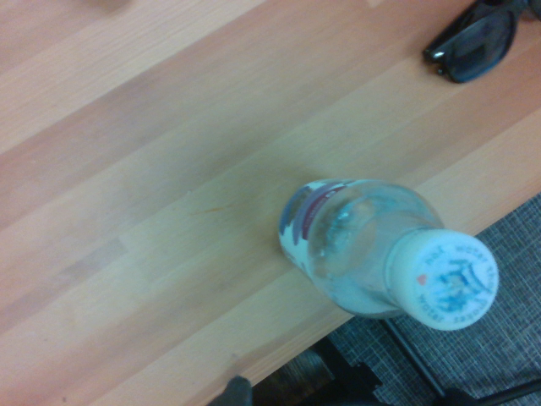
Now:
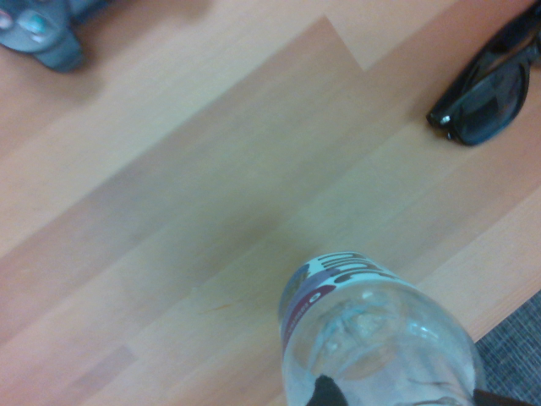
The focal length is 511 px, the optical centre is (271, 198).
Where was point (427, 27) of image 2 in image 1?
out of view
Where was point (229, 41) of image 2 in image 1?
out of view
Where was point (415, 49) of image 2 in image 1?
out of view
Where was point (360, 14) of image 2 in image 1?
out of view
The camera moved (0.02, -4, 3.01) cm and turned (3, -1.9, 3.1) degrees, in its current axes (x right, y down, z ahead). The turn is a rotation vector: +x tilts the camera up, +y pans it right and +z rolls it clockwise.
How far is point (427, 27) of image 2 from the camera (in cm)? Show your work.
Match in image 1: out of view, so can't triangulate
Estimated depth ≈ 35.9 cm
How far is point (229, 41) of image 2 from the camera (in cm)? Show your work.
Match in image 1: out of view, so can't triangulate
Estimated depth ≈ 33.8 cm
